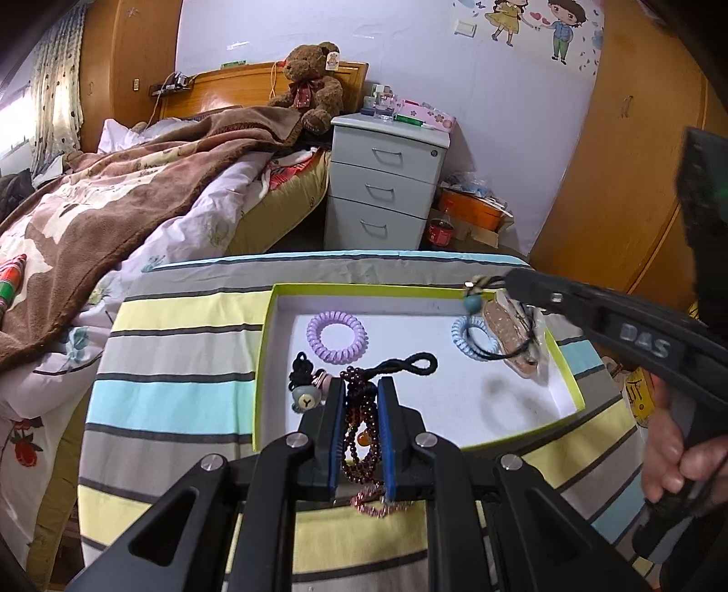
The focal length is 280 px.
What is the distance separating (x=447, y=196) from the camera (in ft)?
3.52

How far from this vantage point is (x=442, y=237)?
107.2cm

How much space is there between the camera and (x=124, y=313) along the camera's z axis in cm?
22.2

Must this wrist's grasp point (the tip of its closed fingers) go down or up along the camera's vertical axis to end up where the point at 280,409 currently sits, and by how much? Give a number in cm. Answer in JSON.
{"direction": "down", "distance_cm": 3.4}

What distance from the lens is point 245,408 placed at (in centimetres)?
18.7

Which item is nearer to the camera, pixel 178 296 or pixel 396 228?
pixel 178 296

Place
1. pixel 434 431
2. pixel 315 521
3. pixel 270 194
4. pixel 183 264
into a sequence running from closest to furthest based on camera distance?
pixel 315 521, pixel 434 431, pixel 183 264, pixel 270 194

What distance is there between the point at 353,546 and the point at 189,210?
24.70 inches

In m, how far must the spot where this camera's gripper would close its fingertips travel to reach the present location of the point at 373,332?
0.12

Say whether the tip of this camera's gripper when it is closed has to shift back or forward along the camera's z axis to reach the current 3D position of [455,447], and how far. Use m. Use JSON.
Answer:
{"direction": "back", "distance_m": 0.058}

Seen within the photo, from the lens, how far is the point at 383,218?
3.267ft

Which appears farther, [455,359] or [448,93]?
[448,93]

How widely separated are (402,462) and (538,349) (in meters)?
0.21

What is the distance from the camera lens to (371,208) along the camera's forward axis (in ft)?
3.21

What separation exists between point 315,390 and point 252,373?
5.9 centimetres

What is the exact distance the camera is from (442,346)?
254 millimetres

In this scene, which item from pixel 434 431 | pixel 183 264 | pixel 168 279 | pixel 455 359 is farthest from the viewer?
pixel 183 264

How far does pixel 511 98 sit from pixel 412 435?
4.729 ft

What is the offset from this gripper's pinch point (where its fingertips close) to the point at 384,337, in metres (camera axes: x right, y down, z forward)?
(0.022, -0.013, 0.121)

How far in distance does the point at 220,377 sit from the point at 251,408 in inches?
1.52

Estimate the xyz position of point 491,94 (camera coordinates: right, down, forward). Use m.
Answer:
(0.596, -0.991, 0.872)

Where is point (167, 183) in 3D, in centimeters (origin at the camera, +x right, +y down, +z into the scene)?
(-53.5, -35.9, 57.9)

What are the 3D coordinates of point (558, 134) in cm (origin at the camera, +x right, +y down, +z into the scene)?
(94.4, -85.0, 87.1)

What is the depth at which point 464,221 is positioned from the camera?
3.618 feet

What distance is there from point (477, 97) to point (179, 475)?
4.880 feet

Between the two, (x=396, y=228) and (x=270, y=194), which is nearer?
(x=270, y=194)

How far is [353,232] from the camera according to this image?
1.07 meters
